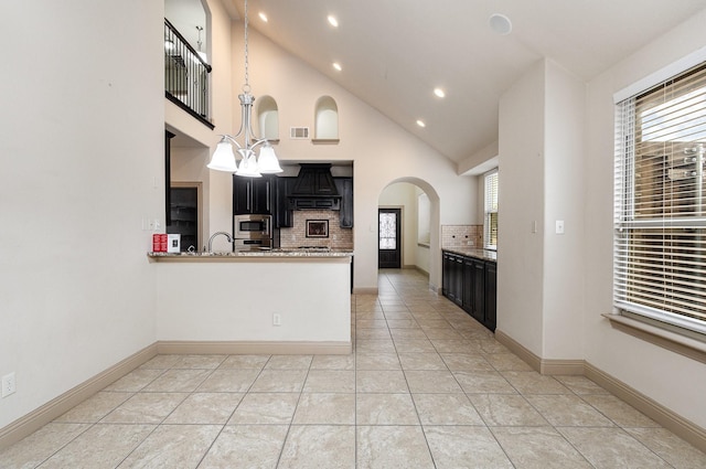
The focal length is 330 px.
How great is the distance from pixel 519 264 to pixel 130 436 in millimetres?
3419

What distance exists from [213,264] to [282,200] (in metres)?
3.91

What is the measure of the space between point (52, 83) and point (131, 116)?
785mm

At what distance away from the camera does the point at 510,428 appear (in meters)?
2.08

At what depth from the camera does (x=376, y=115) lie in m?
6.39

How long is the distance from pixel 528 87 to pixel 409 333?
2.93m

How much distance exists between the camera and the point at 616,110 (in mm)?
2545

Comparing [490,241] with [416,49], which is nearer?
[416,49]

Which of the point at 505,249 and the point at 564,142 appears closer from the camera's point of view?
the point at 564,142

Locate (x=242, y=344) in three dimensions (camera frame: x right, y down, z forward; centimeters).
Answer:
(-113, 112, 333)

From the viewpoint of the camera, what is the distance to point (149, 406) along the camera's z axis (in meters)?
2.34

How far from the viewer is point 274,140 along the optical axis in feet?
20.5

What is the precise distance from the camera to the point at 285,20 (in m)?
5.26

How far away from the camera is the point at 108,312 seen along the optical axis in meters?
2.71

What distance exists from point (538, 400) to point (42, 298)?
3.52m

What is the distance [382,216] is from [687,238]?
8.91 metres

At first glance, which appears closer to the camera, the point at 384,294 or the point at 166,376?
the point at 166,376

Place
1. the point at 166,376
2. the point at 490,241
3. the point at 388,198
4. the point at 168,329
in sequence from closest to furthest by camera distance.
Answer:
the point at 166,376 → the point at 168,329 → the point at 490,241 → the point at 388,198

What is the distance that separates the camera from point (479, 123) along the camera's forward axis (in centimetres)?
463

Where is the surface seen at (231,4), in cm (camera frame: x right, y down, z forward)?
(-215, -405, 578)

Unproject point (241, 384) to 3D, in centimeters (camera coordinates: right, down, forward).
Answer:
(-91, 123, 268)

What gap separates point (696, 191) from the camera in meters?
2.02

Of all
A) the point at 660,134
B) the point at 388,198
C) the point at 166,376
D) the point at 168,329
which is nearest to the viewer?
the point at 660,134
